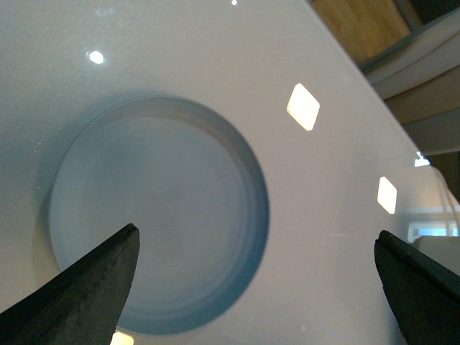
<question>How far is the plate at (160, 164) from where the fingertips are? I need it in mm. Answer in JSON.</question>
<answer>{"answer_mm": 186}</answer>
